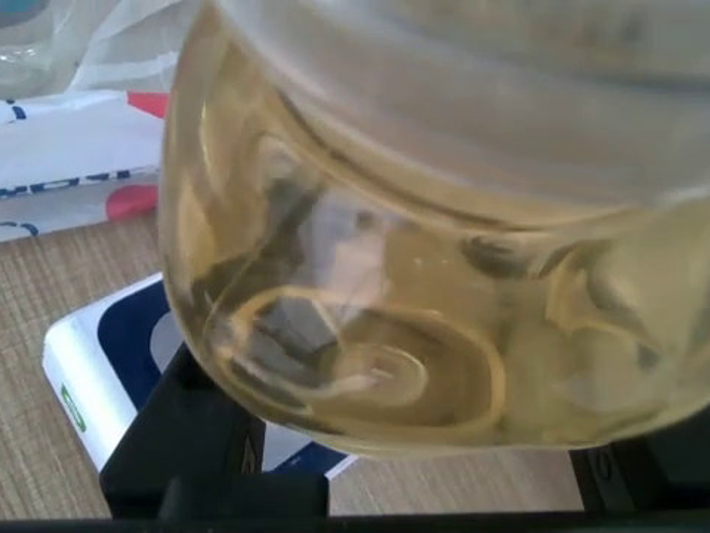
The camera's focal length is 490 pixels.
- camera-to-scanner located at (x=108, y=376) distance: 14.1 centimeters.
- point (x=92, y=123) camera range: 15.3 centimeters.
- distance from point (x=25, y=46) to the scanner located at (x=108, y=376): 16.4 centimeters.
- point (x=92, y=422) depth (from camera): 14.5 centimeters.
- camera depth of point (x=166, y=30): 26.0 centimeters.
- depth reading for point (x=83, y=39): 23.6 centimeters.
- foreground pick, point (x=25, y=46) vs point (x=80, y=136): Point (x=80, y=136).
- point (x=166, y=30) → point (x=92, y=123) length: 13.7 centimeters.
